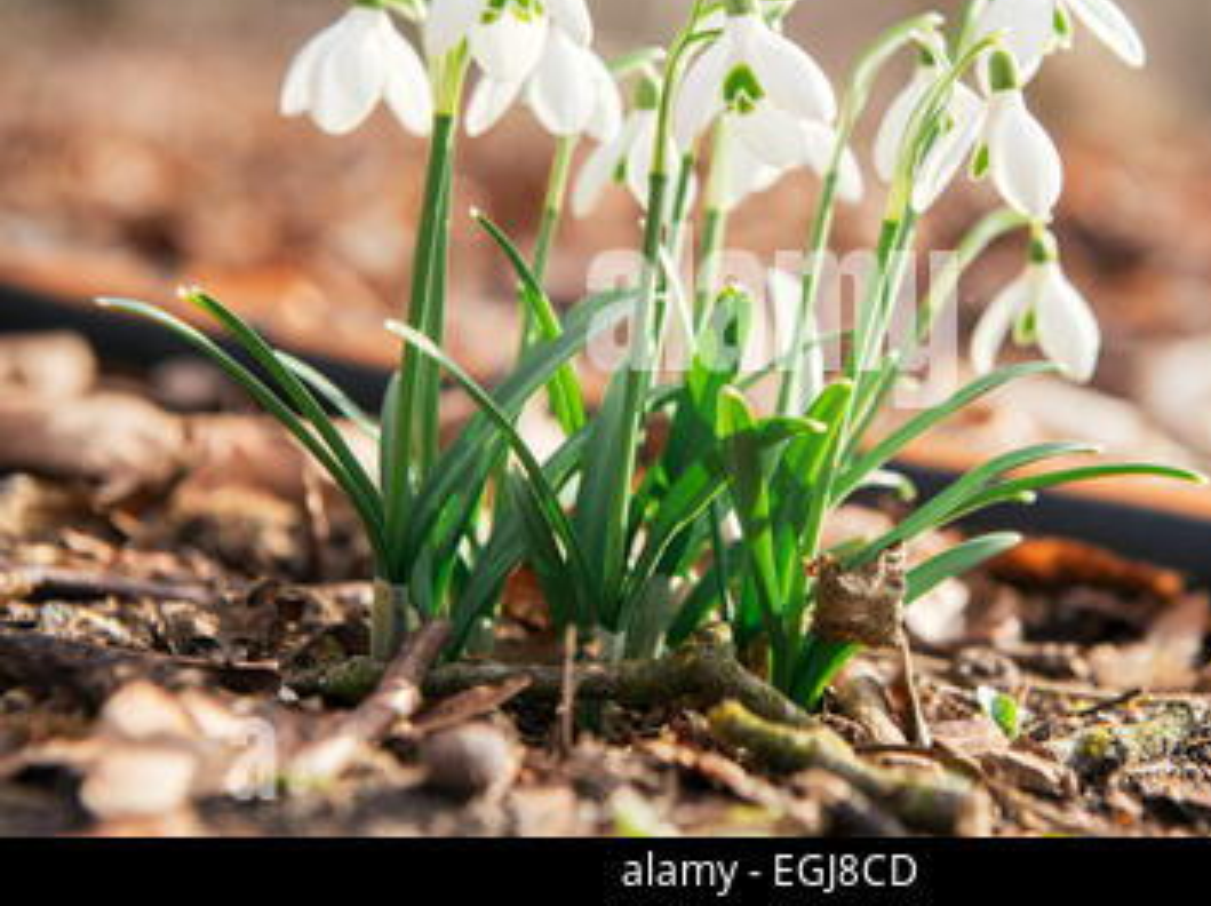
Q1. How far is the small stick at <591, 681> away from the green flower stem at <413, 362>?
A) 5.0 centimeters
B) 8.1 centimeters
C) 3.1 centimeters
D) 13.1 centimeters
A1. A

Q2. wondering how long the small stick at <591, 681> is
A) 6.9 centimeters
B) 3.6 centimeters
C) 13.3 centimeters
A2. A

